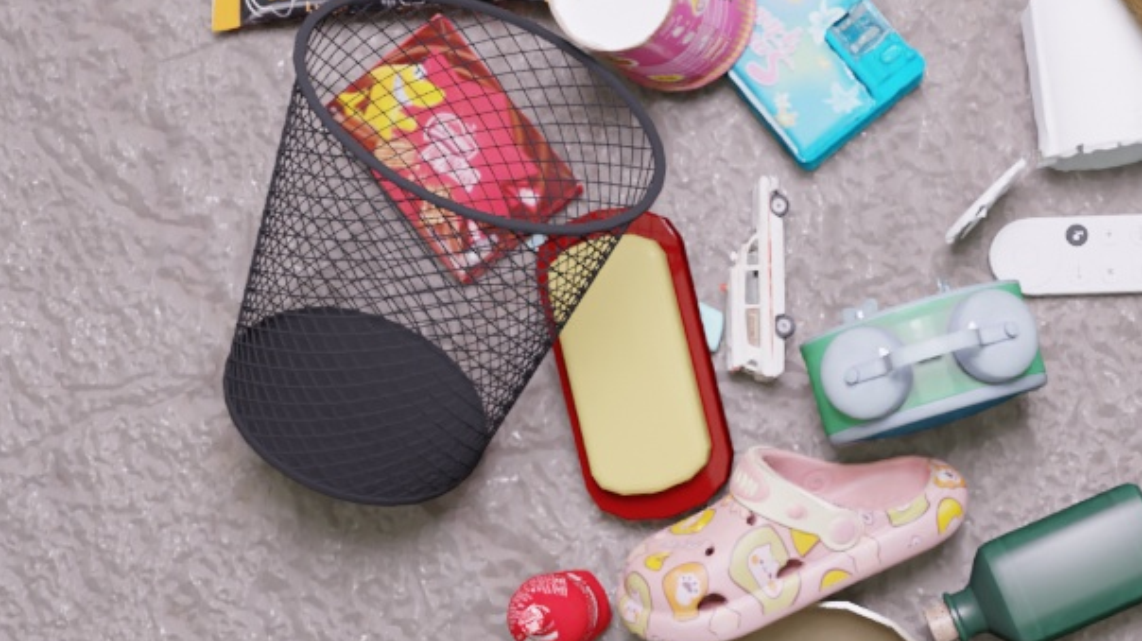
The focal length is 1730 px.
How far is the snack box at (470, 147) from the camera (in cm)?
99.9
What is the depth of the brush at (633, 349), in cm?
95.4
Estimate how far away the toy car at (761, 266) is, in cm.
96.9
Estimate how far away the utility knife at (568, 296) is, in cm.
98.7
